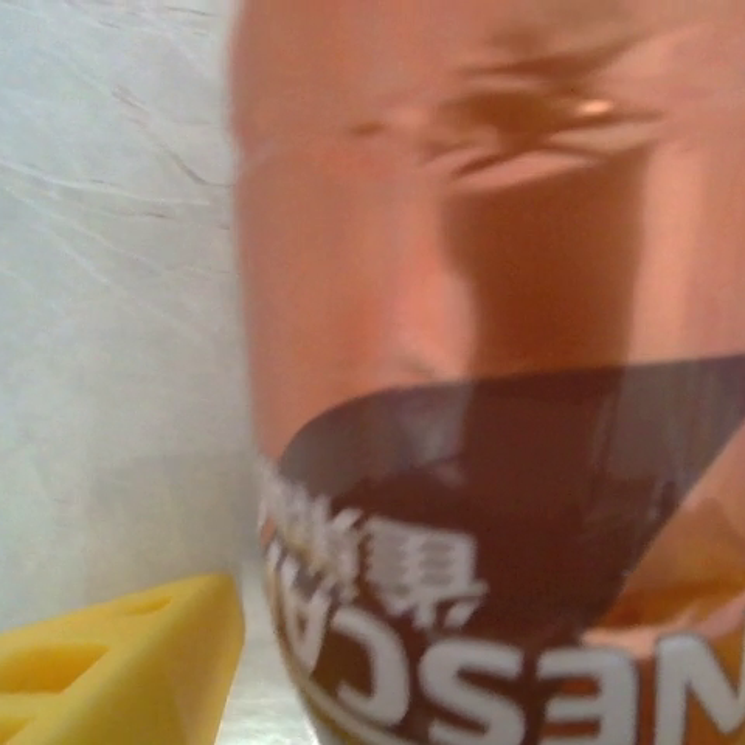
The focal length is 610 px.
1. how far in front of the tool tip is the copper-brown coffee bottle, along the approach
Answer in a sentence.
Looking down the gripper's axis, the fingertips are behind the copper-brown coffee bottle by 0.8 cm.
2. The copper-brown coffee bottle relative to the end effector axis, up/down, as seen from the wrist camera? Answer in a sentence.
The gripper's vertical error to the copper-brown coffee bottle, expressed in its own frame, is 3.8 cm up.
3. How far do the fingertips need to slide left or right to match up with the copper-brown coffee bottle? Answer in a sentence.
Measured left/right from the fingertips, the copper-brown coffee bottle sits 1.1 cm to the right.
